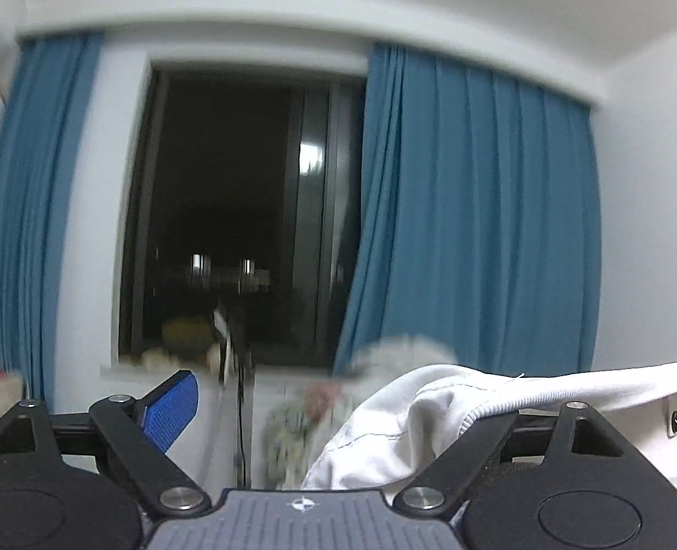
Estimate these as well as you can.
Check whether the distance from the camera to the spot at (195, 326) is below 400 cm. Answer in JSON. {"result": true}
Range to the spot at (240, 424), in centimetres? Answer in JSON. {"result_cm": 140.0}
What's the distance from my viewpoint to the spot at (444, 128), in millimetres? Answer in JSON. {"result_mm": 1799}
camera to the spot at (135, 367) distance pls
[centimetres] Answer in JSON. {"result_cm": 164.3}
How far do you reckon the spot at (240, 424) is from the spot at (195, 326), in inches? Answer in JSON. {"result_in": 23.6}
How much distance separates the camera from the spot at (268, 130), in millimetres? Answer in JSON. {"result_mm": 1874}
